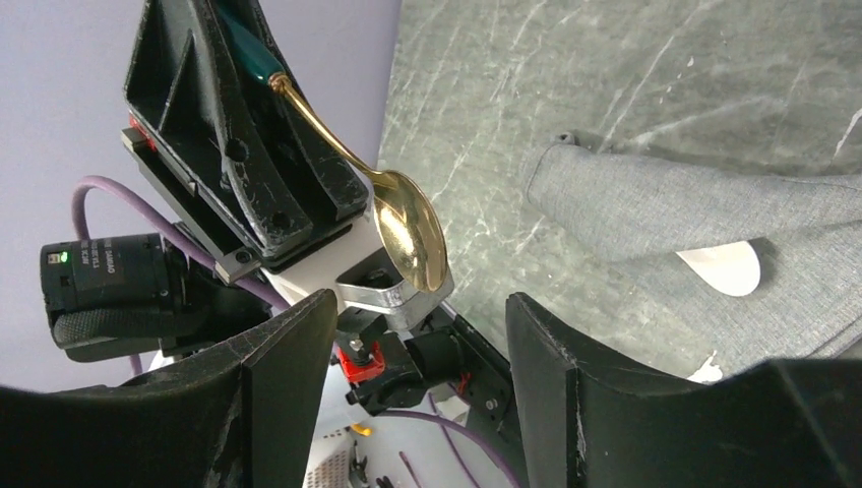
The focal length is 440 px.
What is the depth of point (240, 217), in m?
0.183
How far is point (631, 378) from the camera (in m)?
0.069
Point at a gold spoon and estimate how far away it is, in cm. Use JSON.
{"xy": [405, 218], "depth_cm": 15.0}
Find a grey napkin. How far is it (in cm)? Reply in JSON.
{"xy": [644, 207], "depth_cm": 30.9}
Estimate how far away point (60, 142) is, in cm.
47.1
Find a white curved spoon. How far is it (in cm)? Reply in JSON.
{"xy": [726, 264], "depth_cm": 27.4}
